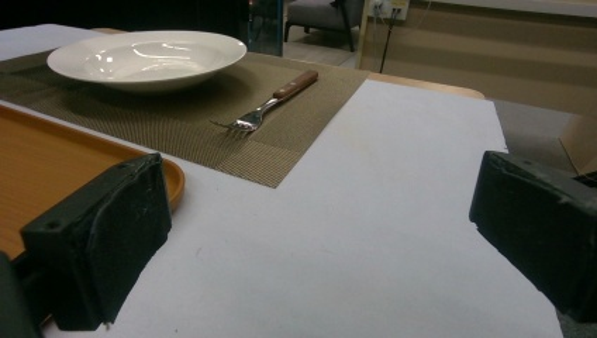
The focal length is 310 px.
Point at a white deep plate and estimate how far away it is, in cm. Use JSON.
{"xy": [144, 58], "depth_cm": 41.1}
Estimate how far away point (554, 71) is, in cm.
125.0
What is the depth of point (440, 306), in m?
0.146
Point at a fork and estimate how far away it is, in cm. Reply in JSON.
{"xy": [272, 103], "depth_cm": 32.6}
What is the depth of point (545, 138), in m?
1.789
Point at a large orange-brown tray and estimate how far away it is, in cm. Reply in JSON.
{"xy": [44, 161], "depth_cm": 22.6}
